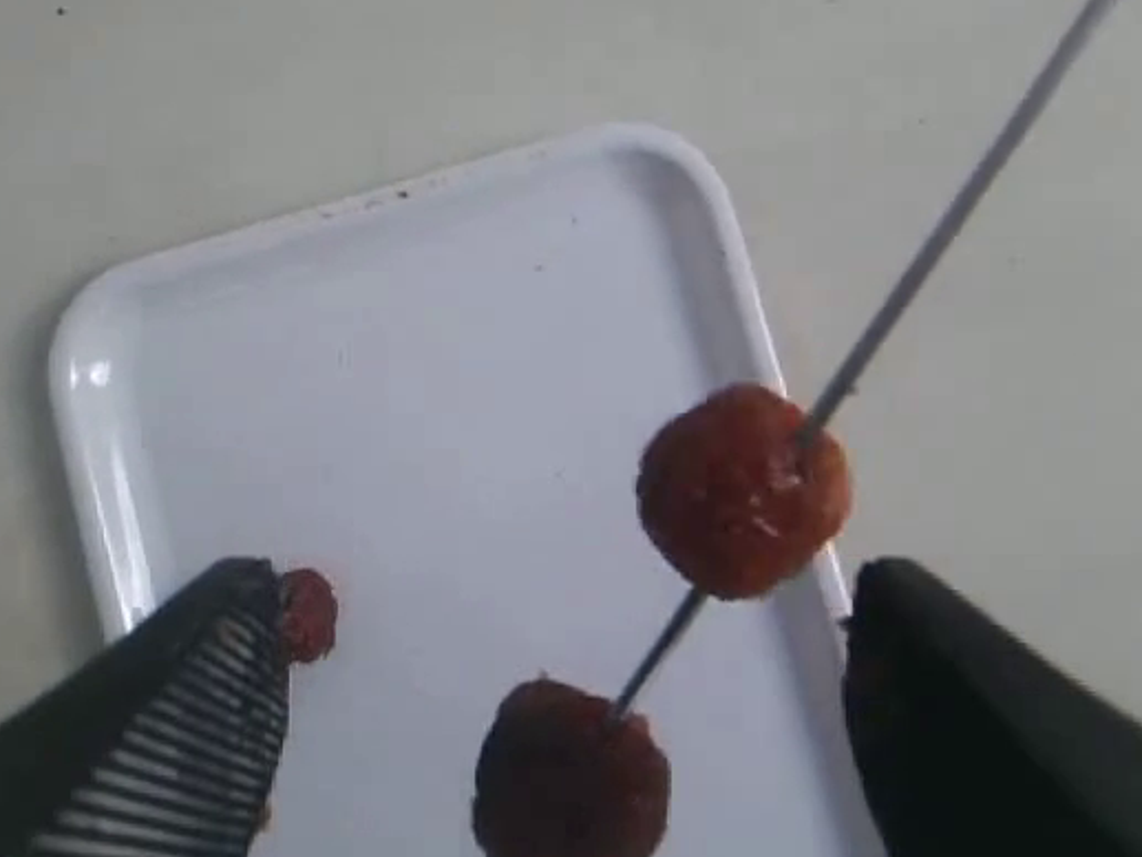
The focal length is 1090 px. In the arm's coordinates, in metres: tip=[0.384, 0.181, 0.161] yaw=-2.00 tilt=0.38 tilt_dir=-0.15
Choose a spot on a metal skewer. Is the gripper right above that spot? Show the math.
Metal skewer: at (1079, 34)
Spot straight below the gripper: (625, 466)
Error right in the picture: about 0.118 m
Error up in the picture: about 0.118 m
Picture right, in the arm's axes = (cos(yaw), sin(yaw)) = (cos(-2.00), sin(-2.00)) = (-0.416, -0.909)
Picture up, in the arm's axes = (-sin(yaw), cos(yaw)) = (0.909, -0.416)
Move = error right * picture right + error up * picture up = 0.118 * (-0.416, -0.909) + 0.118 * (0.909, -0.416) = (0.058, -0.156) m
New position = tip + move = (0.384, 0.181) + (0.058, -0.156) = (0.442, 0.025) m
Length of the move = sqrt(0.058^2 + (-0.156)^2) = 0.166 m
Lined up (within 0.02 m)? 0.166 >= 0.02, so no
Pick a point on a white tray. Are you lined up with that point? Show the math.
White tray: at (400, 389)
Spot straight below the gripper: (625, 466)
Error right in the picture: about -0.063 m
Error up in the picture: about 0.020 m
Picture right, in the arm's axes = (cos(yaw), sin(yaw)) = (cos(-2.00), sin(-2.00)) = (-0.416, -0.909)
Picture up, in the arm's axes = (-sin(yaw), cos(yaw)) = (0.909, -0.416)
Move = error right * picture right + error up * picture up = -0.063 * (-0.416, -0.909) + 0.020 * (0.909, -0.416) = (0.044, 0.049) m
New position = tip + move = (0.384, 0.181) + (0.044, 0.049) = (0.428, 0.230) m
Length of the move = sqrt(0.044^2 + 0.049^2) = 0.066 m
Lined up (within 0.02 m)? 0.066 >= 0.02, so no
